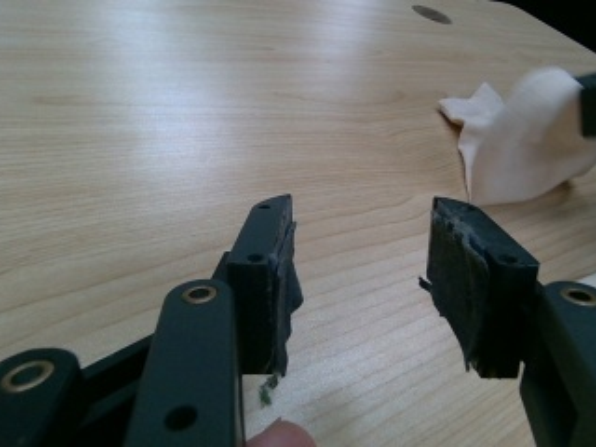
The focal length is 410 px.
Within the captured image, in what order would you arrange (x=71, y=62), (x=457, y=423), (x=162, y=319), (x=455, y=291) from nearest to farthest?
(x=162, y=319) → (x=455, y=291) → (x=457, y=423) → (x=71, y=62)

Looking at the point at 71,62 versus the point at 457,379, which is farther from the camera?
the point at 71,62

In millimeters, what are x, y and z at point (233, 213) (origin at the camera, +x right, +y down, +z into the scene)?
(-25, -4, 162)

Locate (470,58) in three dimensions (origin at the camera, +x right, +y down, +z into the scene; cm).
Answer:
(16.3, -15.6, 37.2)

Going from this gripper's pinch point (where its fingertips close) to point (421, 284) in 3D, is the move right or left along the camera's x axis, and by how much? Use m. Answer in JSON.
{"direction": "right", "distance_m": 0.033}

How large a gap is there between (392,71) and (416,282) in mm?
200

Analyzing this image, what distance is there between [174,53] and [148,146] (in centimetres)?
9.2

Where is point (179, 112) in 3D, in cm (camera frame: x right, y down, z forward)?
(-5.7, -5.4, 20.0)

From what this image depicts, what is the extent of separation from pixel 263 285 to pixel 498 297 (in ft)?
0.143

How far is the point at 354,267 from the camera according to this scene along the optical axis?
157 millimetres

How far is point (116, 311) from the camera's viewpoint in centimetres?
12.3

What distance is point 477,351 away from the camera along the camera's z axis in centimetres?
7.8

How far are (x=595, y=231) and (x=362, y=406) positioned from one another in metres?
0.183

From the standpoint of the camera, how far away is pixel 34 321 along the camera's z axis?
11.6cm

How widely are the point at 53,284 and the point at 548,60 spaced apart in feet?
1.702

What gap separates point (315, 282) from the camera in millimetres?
147

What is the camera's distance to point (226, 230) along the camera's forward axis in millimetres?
155

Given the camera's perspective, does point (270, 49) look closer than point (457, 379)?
No

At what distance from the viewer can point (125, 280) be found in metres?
0.131

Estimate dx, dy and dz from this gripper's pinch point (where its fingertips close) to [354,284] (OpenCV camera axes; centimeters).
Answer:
(0.5, 1.5, 3.8)

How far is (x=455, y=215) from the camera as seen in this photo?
0.302 ft

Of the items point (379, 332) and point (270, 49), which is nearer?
point (379, 332)

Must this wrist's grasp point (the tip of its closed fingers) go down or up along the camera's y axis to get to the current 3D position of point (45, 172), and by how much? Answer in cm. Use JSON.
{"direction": "up", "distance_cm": 2.6}

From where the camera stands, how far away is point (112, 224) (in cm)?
14.5

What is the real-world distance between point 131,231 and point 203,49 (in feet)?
0.503

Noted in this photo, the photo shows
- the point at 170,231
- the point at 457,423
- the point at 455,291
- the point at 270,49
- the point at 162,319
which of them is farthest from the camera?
the point at 270,49

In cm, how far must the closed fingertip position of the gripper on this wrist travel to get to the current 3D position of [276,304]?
4.1
